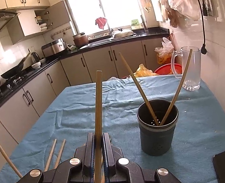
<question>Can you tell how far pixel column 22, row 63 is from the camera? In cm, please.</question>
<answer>Roughly 107.3 cm</answer>
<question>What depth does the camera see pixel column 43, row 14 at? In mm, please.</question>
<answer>Roughly 1728 mm</answer>
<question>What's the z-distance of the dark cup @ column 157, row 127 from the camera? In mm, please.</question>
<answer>Roughly 200 mm</answer>
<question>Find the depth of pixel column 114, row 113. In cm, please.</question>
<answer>Roughly 41.3 cm</answer>
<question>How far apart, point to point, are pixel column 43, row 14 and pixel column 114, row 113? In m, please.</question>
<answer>Roughly 2.295 m</answer>
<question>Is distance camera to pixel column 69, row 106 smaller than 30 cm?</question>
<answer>No</answer>
